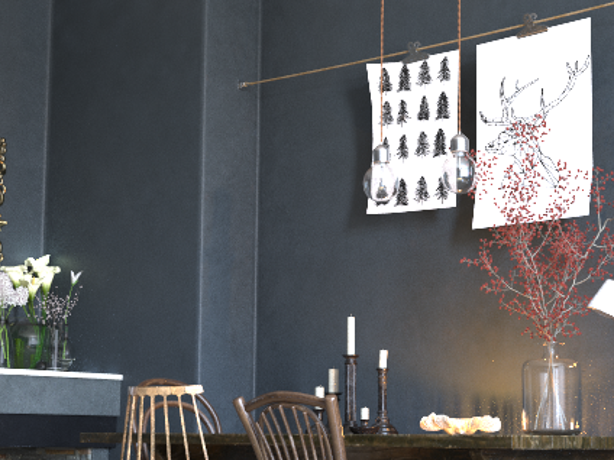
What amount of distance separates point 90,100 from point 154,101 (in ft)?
1.52

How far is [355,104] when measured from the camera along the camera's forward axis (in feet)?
16.3

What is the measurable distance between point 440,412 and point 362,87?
4.28ft

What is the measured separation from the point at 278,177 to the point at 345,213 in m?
0.42

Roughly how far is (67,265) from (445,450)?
290 cm

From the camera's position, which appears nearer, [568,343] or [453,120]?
[568,343]

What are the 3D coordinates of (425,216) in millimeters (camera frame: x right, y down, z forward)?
(427, -49, 4652)

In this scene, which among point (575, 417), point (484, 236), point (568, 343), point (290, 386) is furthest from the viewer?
point (290, 386)

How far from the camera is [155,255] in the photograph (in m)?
5.25

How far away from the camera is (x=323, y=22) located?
5153mm

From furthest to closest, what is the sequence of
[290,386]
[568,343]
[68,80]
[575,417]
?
[68,80] > [290,386] > [568,343] > [575,417]

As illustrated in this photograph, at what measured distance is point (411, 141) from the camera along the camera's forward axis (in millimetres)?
4615

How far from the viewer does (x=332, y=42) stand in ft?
16.7

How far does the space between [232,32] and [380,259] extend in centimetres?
121

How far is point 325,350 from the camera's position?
16.2 ft

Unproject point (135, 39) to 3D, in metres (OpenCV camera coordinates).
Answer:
(-0.73, -0.81, 5.53)

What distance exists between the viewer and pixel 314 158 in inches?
201

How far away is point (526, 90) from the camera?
4.29m

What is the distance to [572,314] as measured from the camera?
4156 mm

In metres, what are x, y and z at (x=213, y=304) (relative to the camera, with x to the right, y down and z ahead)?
(-0.37, 0.30, 5.07)

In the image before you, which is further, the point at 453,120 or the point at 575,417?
the point at 453,120

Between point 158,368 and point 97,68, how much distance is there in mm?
1418

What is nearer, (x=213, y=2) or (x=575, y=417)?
(x=575, y=417)
